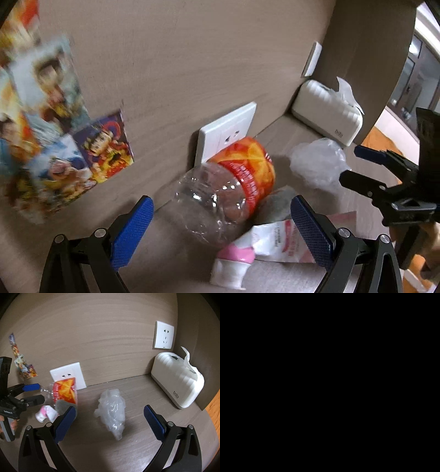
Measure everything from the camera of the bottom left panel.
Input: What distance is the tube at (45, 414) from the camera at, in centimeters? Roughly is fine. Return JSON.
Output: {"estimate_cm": 15}
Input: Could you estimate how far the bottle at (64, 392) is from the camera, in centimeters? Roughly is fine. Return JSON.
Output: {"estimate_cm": 17}
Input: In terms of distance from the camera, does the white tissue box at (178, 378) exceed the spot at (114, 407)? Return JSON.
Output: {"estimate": true}
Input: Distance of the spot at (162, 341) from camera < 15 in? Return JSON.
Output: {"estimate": true}
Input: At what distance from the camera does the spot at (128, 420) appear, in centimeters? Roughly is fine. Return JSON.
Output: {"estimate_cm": 17}
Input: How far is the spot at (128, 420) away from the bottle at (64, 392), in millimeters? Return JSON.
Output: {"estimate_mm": 157}
